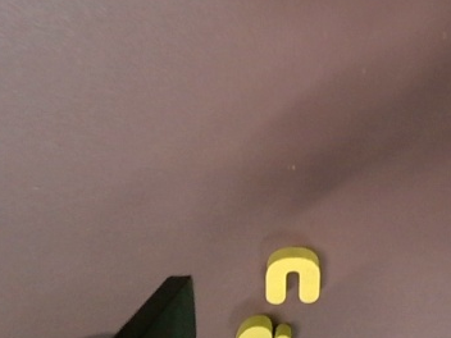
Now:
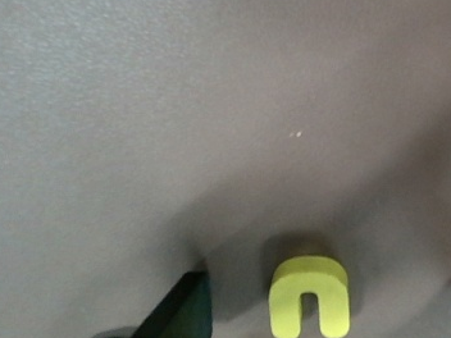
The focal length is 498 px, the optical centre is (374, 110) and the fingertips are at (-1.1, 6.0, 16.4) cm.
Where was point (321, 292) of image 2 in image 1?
[302, 272]
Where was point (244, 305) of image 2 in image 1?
[240, 281]
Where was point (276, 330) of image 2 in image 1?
[268, 297]
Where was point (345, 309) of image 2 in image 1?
[317, 282]
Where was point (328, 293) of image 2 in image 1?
[306, 272]
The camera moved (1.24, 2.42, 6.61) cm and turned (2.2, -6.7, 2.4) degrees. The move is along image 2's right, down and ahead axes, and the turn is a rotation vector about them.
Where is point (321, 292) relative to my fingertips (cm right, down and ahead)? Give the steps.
Same point in image 1: (302, 272)
Lens distortion: small
Without the rotation = (302, 272) rotated by (-2.2, 6.7, -2.4) degrees = (367, 294)
Parallax in x = 367 - 321 = 46 px
Pixels from centre = 367 - 374 = -7 px
Depth = (focal length * move right - pixels from centre * move ahead) / parallax = (498 * 1.24 - (-7) * 6.61) / 46 = (617.52 - (-46.27)) / 46 = 663.79 / 46 = 14.4 cm
Right of the camera = (x - centre x) * depth / focal length = (321 - 374) * 14.4 / 498 = -1.5 cm
Down from the camera = (y - centre y) * depth / focal length = (292 - 110) * 14.4 / 498 = 5.3 cm
From the fingertips = (right, down, depth) - fingertips = (-1.5, 5.3, 14.4) - (-1.1, 6.0, 16.4) = (-0.4, -0.7, -2.0) cm
If I closed now, would that point be between the fingertips? yes
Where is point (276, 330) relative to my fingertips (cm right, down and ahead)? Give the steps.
Same point in image 1: (268, 297)
Lens distortion: small
Without the rotation = (268, 297) rotated by (-2.2, 6.7, -2.4) degrees = (335, 319)
Parallax in x = 335 - 276 = 59 px
Pixels from centre = 335 - 374 = -39 px
Depth = (focal length * move right - pixels from centre * move ahead) / parallax = (498 * 1.24 - (-39) * 6.61) / 59 = (617.52 - (-257.79)) / 59 = 875.31 / 59 = 14.8 cm
Right of the camera = (x - centre x) * depth / focal length = (276 - 374) * 14.8 / 498 = -2.9 cm
Down from the camera = (y - centre y) * depth / focal length = (330 - 110) * 14.8 / 498 = 6.5 cm
From the fingertips = (right, down, depth) - fingertips = (-2.9, 6.5, 14.8) - (-1.1, 6.0, 16.4) = (-1.8, 0.5, -1.6) cm
If I closed now, would that point be between the fingertips? yes
